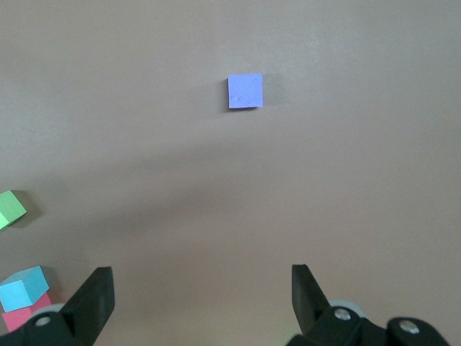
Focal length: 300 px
Aiming the tool tip at the purple block at column 245, row 86 without moving forward requires 5 cm to the right and 14 cm up.
The purple block at column 245, row 86 is at a depth of 54 cm.
